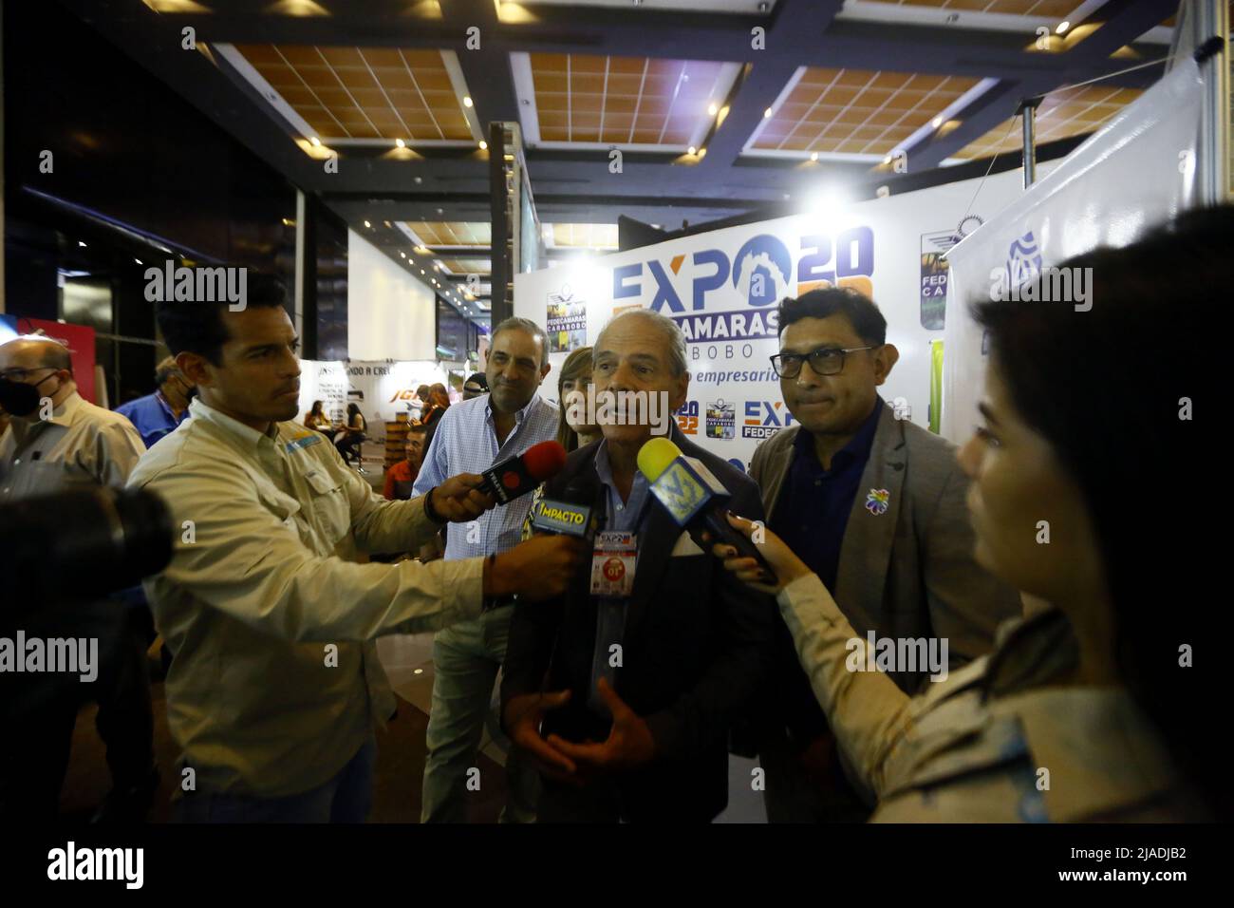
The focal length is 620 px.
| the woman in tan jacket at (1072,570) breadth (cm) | 46.8 |
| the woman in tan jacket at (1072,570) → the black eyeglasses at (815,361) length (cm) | 54.7 |
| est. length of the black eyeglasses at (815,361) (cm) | 16.0 |
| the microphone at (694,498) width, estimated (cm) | 6.8 |
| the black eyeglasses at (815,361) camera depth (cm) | 96.8 |
